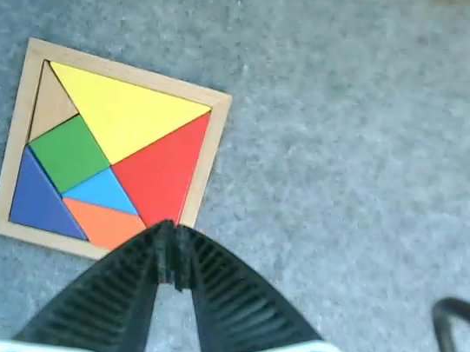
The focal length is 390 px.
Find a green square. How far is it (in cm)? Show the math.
Location: (69, 152)
Opposite edges: (54, 127), (84, 180)
Apparent span = √((84 − 54)² + (180 − 127)²) = 61 px
True span ≈ 3.5 cm
Depth = focal length × true span / apparent span = 390 × 3.5 / 61 = 22.4 cm
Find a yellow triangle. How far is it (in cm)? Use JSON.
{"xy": [127, 110], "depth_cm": 22.8}
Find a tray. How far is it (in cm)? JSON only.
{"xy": [210, 145], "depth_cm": 23.4}
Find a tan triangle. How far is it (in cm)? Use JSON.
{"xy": [50, 106], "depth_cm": 22.9}
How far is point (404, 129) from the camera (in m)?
0.245
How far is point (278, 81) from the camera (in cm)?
23.8
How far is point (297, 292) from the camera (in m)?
0.260
